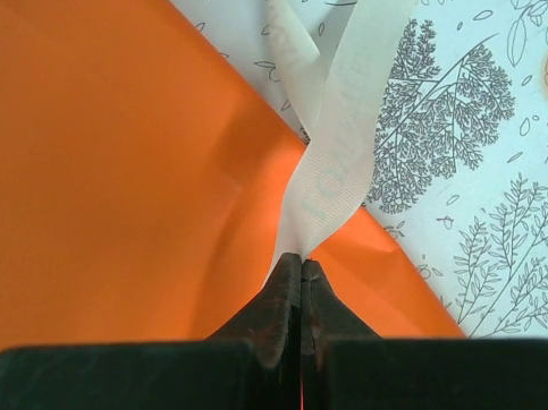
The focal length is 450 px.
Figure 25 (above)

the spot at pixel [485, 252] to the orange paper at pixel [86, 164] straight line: 19.8 cm
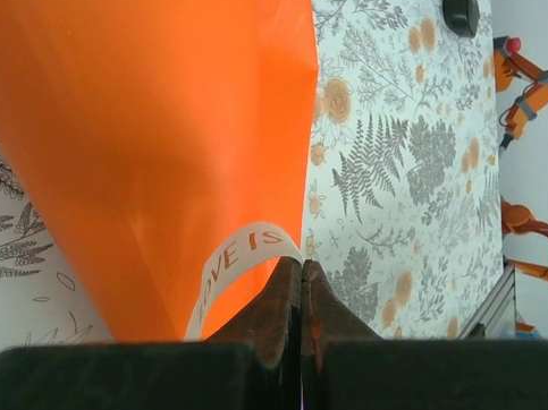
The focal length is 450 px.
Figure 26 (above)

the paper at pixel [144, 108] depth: 15.0 cm
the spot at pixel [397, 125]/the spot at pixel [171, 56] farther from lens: the spot at pixel [397, 125]
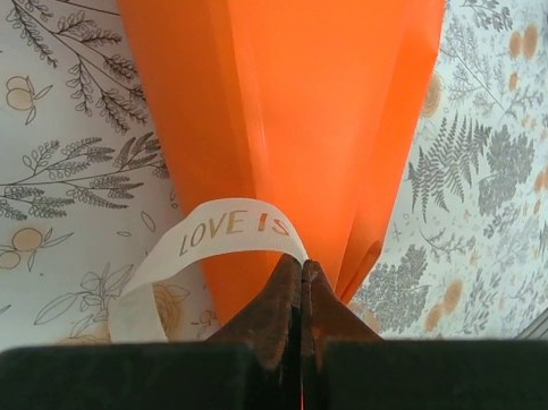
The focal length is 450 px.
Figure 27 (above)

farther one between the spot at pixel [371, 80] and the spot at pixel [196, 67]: the spot at pixel [371, 80]
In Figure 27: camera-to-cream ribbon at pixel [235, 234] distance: 15.3 cm
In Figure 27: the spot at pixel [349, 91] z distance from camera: 17.5 cm
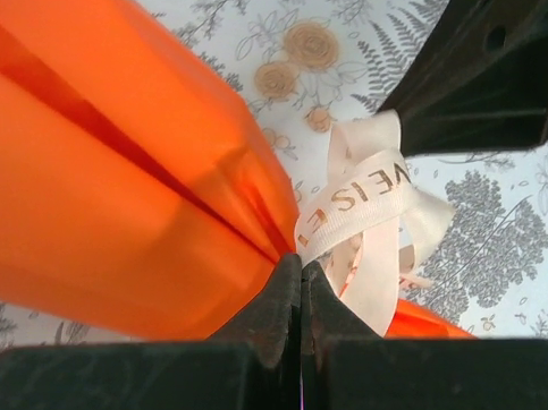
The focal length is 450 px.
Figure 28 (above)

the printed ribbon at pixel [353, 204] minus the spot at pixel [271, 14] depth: -15.3 cm
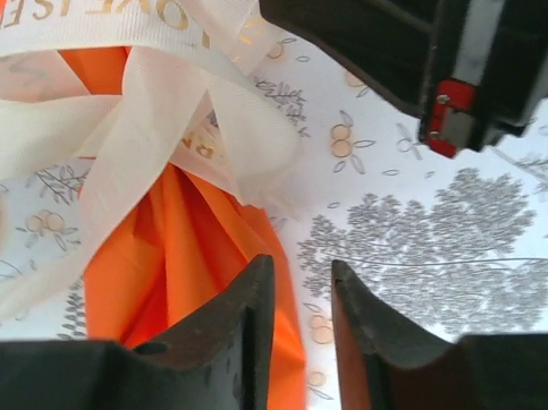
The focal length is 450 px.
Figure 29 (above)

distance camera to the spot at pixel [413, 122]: 21.9 cm
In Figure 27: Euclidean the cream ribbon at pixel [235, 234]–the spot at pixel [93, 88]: 10.7 cm
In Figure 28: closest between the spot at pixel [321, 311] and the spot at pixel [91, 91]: the spot at pixel [321, 311]
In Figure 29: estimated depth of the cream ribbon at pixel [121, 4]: 11.7 cm
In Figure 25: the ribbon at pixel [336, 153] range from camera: 16.7 cm
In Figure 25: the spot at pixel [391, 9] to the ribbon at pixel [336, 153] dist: 8.2 cm
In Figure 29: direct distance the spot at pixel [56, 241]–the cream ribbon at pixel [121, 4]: 15.3 cm
